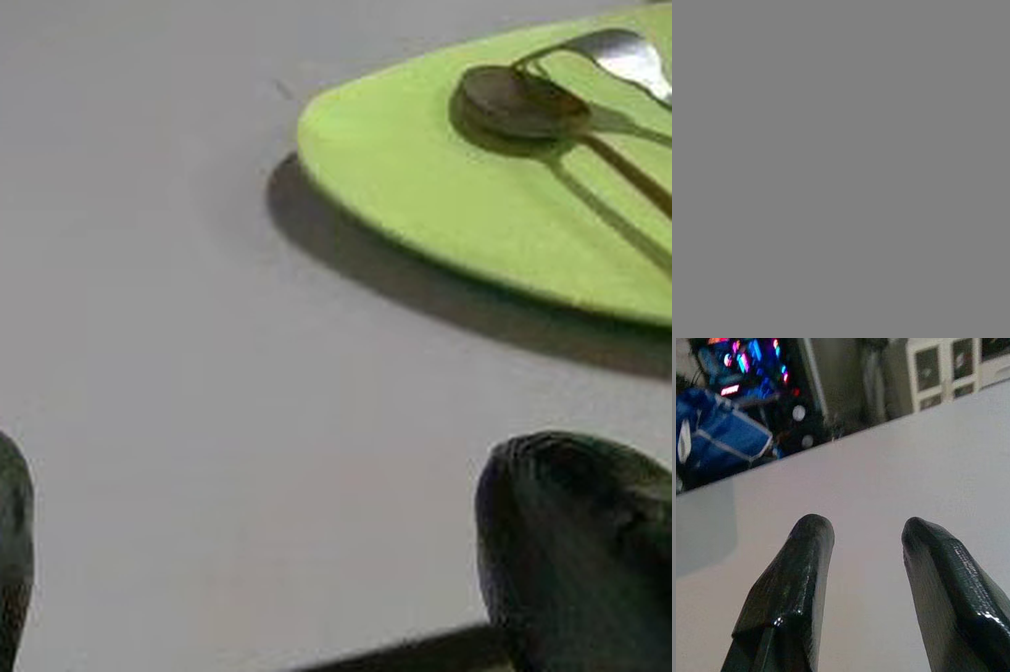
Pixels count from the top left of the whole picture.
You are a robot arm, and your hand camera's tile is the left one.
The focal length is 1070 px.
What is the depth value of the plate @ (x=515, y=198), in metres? The plate @ (x=515, y=198) sits about 0.307m away.
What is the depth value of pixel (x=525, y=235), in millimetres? Depth: 290mm.
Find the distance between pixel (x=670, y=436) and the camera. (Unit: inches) It's roughly 9.2in from the lens.
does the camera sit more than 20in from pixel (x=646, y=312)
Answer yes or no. No.
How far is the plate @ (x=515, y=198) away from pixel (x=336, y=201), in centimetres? It's about 4.9cm.
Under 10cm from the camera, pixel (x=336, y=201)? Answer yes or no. No.
